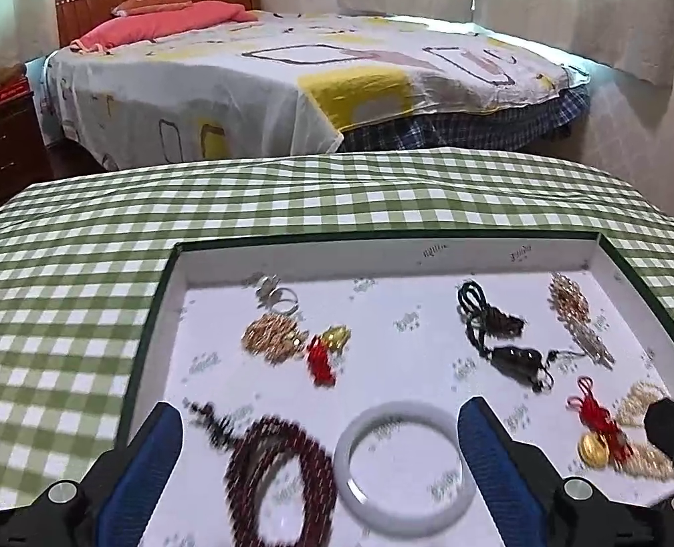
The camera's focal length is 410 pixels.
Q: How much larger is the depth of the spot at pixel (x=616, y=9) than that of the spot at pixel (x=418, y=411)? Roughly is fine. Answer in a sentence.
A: Subtracting the depth of the spot at pixel (x=418, y=411) from that of the spot at pixel (x=616, y=9) gives 33 inches.
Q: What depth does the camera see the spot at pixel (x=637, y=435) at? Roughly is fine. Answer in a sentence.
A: The photo places the spot at pixel (x=637, y=435) at a depth of 7 inches.
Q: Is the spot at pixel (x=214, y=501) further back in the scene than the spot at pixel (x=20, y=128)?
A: No.
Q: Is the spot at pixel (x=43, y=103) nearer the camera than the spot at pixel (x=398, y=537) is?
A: No.
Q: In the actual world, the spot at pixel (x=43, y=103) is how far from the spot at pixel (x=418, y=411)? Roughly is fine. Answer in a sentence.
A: The segment joining the spot at pixel (x=43, y=103) and the spot at pixel (x=418, y=411) has a length of 96 inches.
